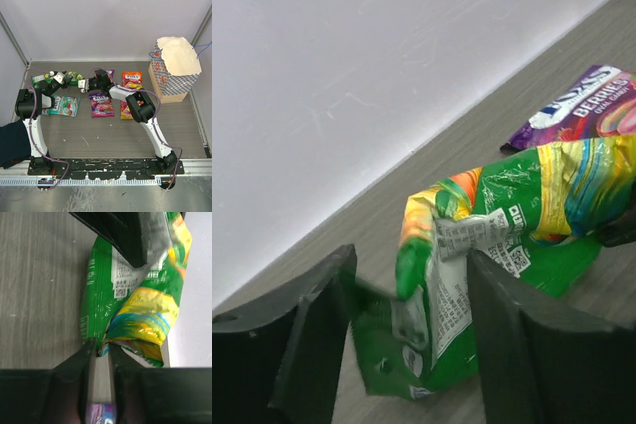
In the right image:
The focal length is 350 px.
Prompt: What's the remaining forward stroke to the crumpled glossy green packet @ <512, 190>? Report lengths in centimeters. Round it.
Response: About 2 centimetres.

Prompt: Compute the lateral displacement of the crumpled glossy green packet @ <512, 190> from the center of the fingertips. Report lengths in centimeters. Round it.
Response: Best guess: 4 centimetres right.

